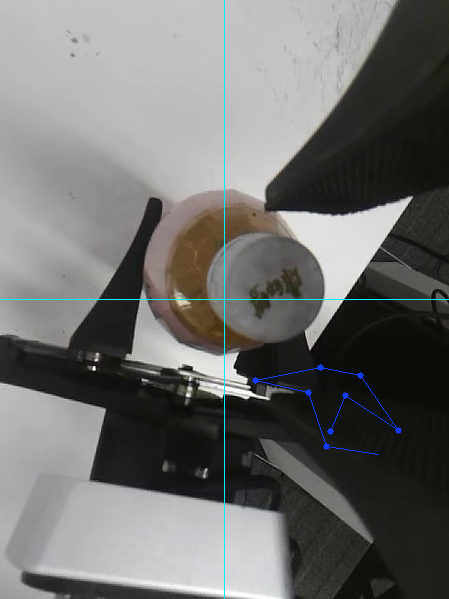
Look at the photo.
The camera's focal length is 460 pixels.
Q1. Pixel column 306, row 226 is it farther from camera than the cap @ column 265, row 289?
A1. Yes

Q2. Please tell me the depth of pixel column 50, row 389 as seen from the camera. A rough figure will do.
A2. About 18 centimeters

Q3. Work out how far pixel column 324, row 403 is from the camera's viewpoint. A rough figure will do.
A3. About 11 centimeters

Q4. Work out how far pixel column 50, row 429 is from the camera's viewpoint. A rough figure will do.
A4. About 34 centimeters

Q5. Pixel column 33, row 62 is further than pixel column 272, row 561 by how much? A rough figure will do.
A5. About 19 centimeters

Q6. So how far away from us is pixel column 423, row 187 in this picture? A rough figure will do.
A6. About 10 centimeters

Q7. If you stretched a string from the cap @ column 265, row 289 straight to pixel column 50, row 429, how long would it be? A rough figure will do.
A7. About 27 centimeters

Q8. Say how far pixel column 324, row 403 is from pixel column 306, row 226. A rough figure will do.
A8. About 26 centimeters

